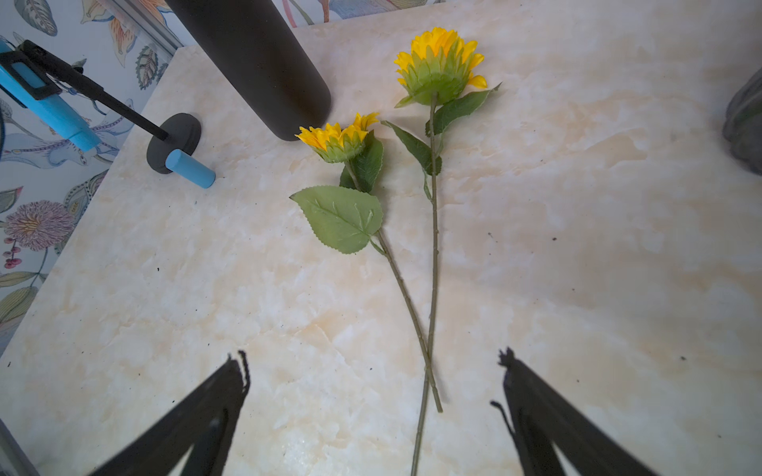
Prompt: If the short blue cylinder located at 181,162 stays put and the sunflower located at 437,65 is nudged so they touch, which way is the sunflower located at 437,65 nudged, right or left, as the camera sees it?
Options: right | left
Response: left

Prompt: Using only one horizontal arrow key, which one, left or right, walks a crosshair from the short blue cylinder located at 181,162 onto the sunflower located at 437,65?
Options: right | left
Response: right

